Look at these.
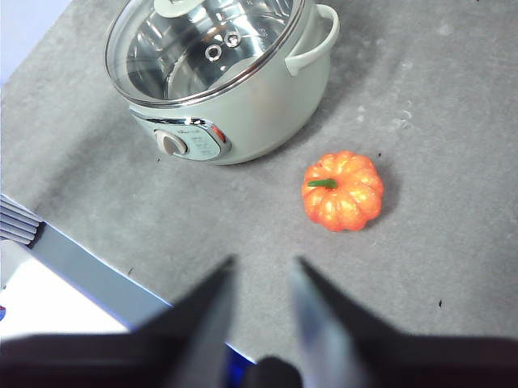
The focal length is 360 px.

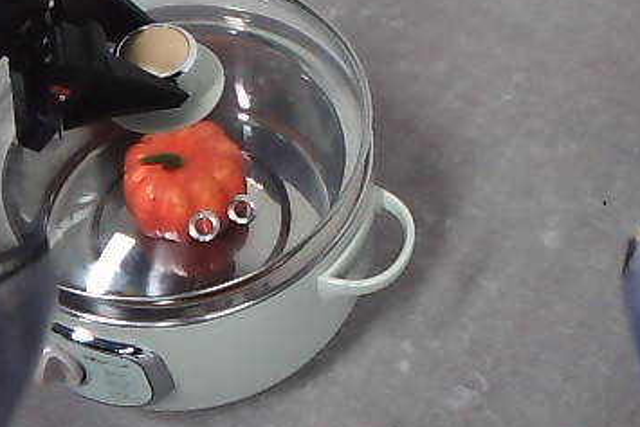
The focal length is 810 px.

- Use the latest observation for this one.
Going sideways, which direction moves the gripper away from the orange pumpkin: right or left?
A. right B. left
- A. right
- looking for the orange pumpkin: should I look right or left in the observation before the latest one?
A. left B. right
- B. right
